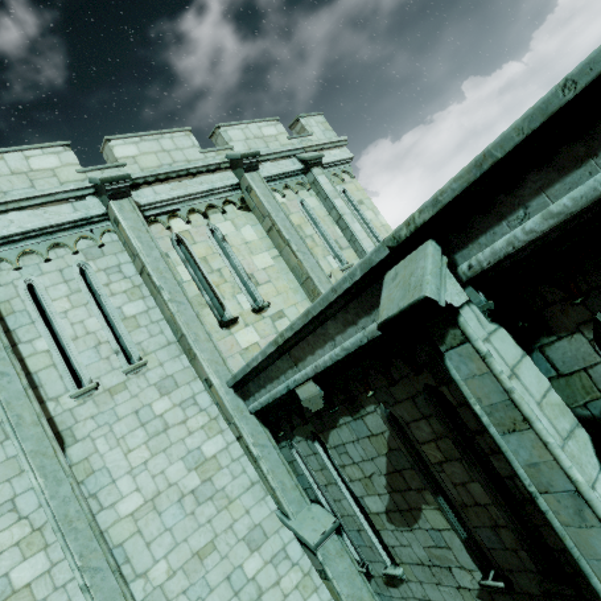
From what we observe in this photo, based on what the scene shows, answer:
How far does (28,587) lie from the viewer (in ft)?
20.8

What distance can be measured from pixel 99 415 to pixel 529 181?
25.2 ft

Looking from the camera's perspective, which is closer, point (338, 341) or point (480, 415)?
point (480, 415)

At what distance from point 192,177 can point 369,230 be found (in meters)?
5.71

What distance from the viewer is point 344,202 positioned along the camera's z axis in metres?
13.0

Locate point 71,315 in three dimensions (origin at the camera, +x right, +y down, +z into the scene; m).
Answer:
(-4.45, 0.26, 8.29)

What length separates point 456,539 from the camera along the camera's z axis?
582 centimetres

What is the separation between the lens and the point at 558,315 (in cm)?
376

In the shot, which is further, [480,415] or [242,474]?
[242,474]

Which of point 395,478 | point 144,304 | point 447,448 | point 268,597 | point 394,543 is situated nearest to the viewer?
point 447,448

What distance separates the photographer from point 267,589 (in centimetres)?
756

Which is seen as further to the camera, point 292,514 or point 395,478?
point 292,514

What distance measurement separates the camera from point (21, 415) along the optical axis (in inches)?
268

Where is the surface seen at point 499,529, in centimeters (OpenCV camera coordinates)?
(239, 272, 517)

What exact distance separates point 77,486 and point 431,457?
536 cm

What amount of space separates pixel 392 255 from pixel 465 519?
11.9 ft

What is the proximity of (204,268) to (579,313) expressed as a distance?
8.03m

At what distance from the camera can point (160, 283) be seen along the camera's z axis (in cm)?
882

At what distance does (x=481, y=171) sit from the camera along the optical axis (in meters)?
3.40

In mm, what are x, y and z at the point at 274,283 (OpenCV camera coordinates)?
(-680, -467, 10871)

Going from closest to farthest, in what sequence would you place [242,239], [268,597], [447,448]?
1. [447,448]
2. [268,597]
3. [242,239]

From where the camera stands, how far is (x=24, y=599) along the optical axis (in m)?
6.25

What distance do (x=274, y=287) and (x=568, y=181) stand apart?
26.8ft
